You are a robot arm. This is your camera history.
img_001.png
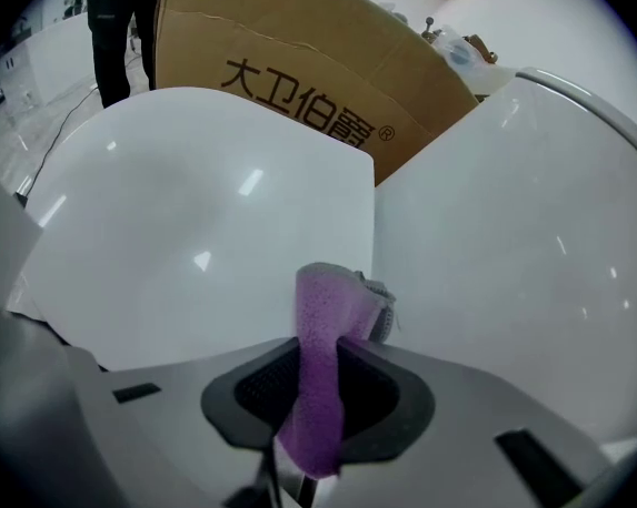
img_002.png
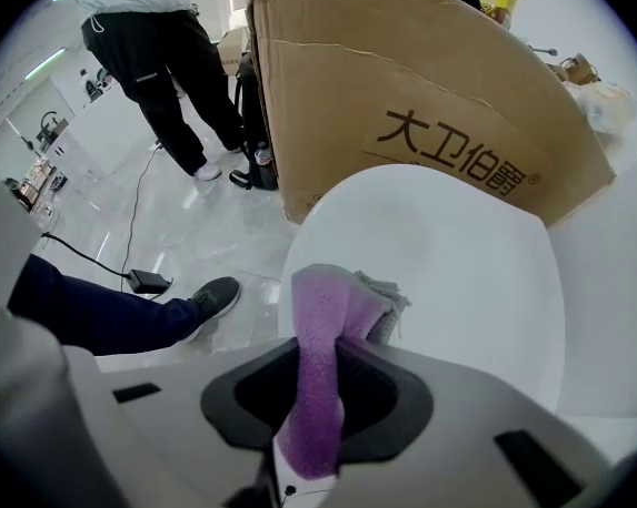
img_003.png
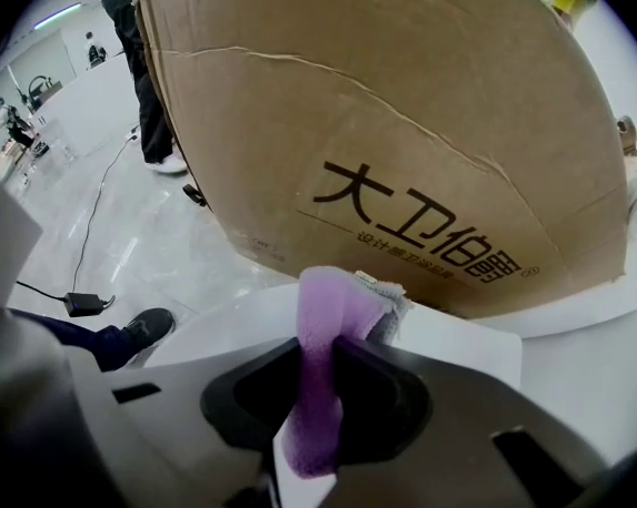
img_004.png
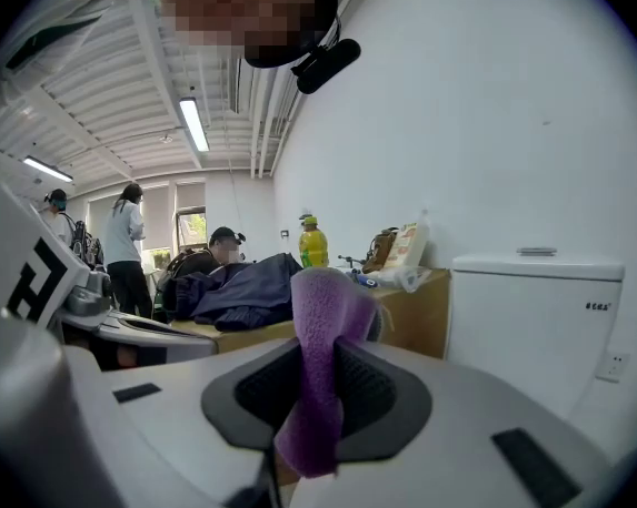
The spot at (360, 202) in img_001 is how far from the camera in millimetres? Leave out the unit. 197
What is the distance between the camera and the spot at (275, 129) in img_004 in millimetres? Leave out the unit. 2405
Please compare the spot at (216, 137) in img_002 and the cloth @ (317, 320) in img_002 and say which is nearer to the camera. cloth @ (317, 320) in img_002
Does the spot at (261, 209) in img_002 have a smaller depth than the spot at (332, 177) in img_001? No.
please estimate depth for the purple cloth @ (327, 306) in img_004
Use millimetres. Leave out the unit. 102
